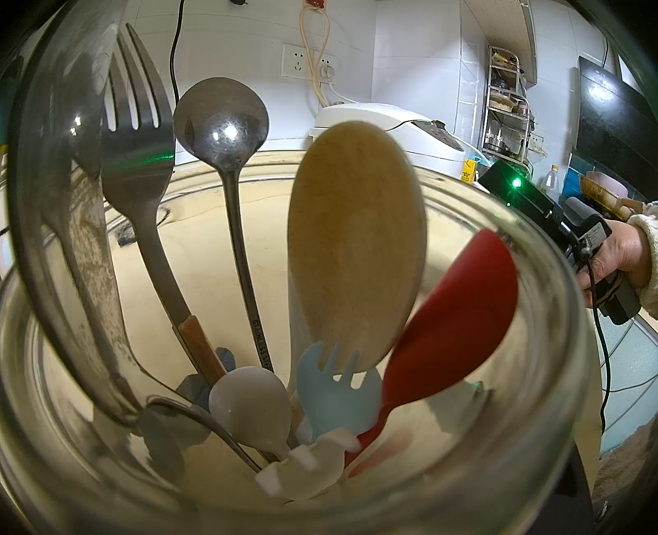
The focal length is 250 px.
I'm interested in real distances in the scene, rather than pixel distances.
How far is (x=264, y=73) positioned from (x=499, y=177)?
1.642 ft

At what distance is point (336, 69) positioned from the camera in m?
0.488

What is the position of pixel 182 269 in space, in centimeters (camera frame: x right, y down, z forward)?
(-17.4, -1.0, 28.2)

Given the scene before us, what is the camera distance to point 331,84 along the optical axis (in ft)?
1.637

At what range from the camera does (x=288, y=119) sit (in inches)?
19.61

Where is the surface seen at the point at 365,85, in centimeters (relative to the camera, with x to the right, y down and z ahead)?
(12.8, -56.3, 57.7)

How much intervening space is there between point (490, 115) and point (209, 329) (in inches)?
39.84

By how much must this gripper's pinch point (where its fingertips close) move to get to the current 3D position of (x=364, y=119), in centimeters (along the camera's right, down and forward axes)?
(7.6, -31.5, 25.1)

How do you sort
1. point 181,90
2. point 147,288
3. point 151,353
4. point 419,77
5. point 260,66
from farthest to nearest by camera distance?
point 419,77, point 260,66, point 181,90, point 147,288, point 151,353

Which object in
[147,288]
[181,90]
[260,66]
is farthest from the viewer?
[260,66]

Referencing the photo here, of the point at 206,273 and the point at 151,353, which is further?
the point at 206,273

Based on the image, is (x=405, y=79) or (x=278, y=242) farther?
(x=405, y=79)

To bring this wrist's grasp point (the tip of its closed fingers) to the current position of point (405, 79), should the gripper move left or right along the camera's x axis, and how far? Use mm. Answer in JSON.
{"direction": "right", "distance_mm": 234}

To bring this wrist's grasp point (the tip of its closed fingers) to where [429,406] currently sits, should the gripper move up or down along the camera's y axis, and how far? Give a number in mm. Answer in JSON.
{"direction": "down", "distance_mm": 58}

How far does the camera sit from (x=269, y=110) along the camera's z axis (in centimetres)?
45.4

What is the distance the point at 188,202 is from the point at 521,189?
1.665ft

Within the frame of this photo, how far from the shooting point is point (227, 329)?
21.2 cm

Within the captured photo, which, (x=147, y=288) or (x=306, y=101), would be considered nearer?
(x=147, y=288)

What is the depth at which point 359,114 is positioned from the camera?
384mm

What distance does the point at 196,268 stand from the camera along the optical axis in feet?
0.938

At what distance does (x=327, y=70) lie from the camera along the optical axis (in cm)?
47.0

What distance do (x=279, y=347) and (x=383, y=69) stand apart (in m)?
0.785

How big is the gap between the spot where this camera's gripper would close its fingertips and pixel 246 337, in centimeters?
10.0

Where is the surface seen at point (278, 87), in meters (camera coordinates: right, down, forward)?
(-0.094, -0.416, 0.432)

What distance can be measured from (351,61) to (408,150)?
1.336 feet

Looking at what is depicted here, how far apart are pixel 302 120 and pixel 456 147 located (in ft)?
1.166

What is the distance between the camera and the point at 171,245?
33.1 cm
